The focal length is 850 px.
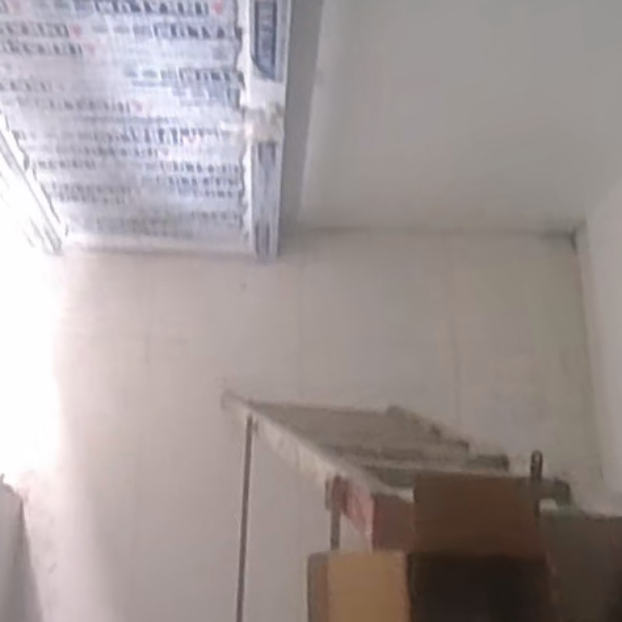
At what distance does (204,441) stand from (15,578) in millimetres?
644

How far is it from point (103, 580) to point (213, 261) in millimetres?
1011

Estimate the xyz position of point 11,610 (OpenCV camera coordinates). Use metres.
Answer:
(-0.809, 0.798, 2.263)

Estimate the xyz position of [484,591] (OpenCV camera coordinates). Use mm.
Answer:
(136, 223, 715)

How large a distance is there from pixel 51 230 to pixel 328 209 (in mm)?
887

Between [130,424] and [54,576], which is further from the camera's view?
[130,424]

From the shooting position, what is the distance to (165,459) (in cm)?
252.7

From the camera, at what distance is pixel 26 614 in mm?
2266

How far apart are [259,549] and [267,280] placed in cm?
133.8

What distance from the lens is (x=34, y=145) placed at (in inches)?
82.86

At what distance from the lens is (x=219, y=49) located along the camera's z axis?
1715 millimetres

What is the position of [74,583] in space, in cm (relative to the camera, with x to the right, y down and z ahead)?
(-66.2, 74.8, 234.8)

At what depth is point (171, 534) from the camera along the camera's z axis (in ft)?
8.017

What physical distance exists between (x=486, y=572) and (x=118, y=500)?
192.3cm

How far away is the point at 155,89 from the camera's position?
72.93 inches

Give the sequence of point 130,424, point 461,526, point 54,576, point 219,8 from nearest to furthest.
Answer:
point 461,526, point 219,8, point 54,576, point 130,424

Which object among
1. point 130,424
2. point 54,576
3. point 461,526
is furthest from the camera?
point 130,424

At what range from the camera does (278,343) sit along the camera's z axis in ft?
9.049

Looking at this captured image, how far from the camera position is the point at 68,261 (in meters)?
2.651

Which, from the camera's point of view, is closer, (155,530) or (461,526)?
(461,526)

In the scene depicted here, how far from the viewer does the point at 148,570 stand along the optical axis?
239.3 centimetres

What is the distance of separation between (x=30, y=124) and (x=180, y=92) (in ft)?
1.371
